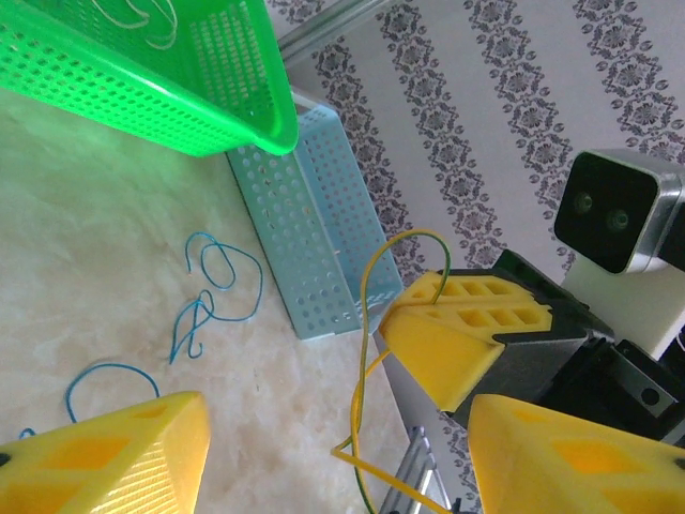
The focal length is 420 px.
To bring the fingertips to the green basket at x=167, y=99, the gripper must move 108 millimetres to the left, 48 millimetres up and 211 millimetres forward.
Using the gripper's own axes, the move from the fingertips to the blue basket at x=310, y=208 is 29 millimetres to the left, 72 millimetres down and 349 millimetres forward.
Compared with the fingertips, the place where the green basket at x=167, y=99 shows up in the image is higher.
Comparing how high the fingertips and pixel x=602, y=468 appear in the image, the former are higher.
